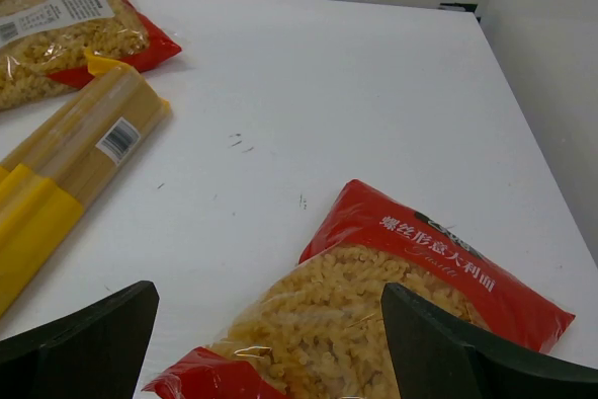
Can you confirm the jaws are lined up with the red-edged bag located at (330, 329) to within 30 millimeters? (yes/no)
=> No.
